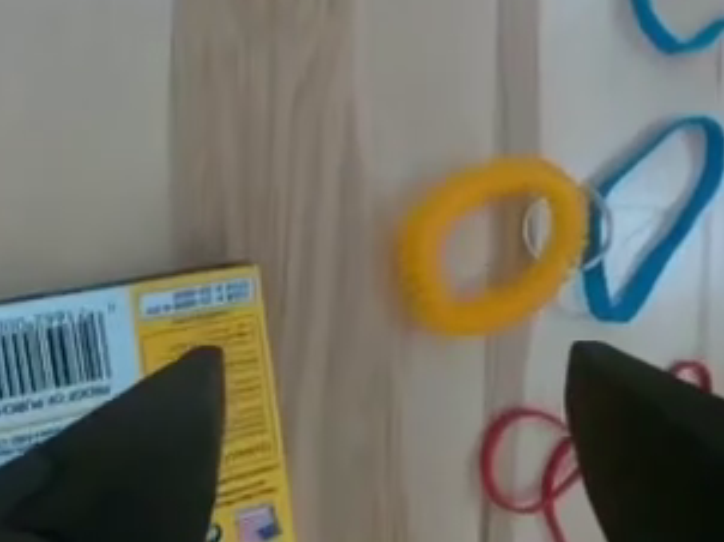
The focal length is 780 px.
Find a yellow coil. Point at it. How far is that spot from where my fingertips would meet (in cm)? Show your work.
Where the fingertips would meet: pixel (408, 378), depth ~ 11.0 cm
Yellow coil: pixel (514, 176), depth ~ 20.7 cm
Ahead = object depth - fingertip depth = 20.7 - 11.0 = 9.7 cm
Right of the fingertips ~ 3.7 cm
Down from the fingertips ~ -3.7 cm
Distance = sqrt(ahead**2 + right**2 + down**2) = sqrt(9.7**2 + 3.7**2 + (-3.7)**2) = 11.0 cm
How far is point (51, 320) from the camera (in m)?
0.15
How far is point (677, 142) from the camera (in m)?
0.24
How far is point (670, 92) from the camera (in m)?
0.24
